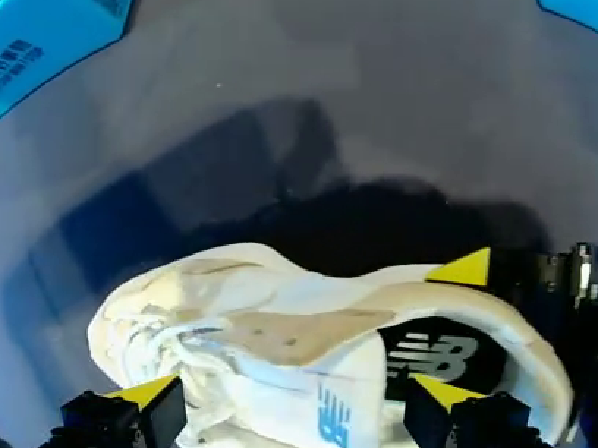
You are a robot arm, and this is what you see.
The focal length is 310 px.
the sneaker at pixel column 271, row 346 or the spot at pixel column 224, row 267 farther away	the spot at pixel column 224, row 267
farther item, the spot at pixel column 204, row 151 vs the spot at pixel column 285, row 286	the spot at pixel column 204, row 151
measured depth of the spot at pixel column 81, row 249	24.2 cm
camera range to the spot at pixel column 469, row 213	18.4 cm
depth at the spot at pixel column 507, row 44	17.7 cm
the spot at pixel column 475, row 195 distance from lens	18.3 cm
